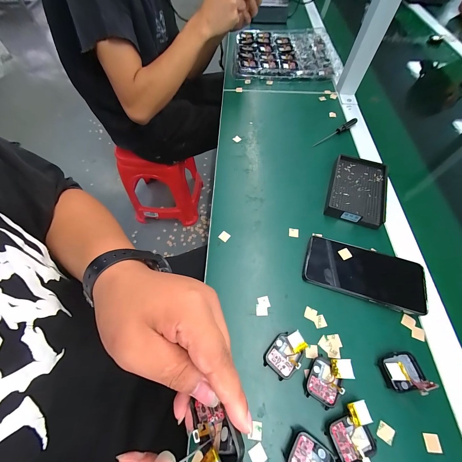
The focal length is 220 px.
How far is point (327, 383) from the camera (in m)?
0.24
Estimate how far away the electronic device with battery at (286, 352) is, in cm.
26.9
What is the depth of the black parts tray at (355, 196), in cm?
39.4
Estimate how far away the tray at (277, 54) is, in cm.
64.3
